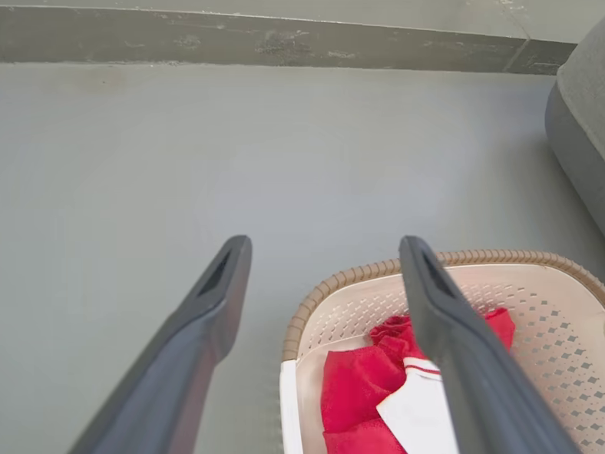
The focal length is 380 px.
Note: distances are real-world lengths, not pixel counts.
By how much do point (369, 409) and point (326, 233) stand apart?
20.5 cm

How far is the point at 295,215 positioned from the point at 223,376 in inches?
7.60

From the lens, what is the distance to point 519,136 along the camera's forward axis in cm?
60.6

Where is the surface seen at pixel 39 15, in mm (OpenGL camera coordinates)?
(-298, 240, -416)

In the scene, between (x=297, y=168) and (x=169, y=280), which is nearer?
(x=169, y=280)

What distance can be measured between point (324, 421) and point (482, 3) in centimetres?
72.6

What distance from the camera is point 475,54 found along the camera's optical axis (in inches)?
25.00

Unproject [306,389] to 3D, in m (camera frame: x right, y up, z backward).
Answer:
(0.003, -0.135, -0.310)

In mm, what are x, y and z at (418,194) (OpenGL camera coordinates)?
(155, 44, -499)

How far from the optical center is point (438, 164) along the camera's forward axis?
0.54m

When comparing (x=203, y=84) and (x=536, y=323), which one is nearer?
(x=536, y=323)

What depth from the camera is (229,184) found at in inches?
17.48

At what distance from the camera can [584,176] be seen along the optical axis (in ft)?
1.48

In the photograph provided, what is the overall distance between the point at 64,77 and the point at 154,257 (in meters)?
0.28

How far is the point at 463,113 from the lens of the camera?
1.983ft

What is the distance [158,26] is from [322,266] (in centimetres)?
35.7

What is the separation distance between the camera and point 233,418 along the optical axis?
1.074ft

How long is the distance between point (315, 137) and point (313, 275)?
0.656 feet

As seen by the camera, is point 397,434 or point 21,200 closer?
point 397,434

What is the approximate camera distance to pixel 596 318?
0.993 feet

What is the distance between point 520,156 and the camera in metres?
0.58

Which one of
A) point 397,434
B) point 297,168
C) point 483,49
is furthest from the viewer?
point 483,49

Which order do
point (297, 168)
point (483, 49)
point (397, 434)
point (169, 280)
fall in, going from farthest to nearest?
point (483, 49) > point (297, 168) > point (169, 280) > point (397, 434)
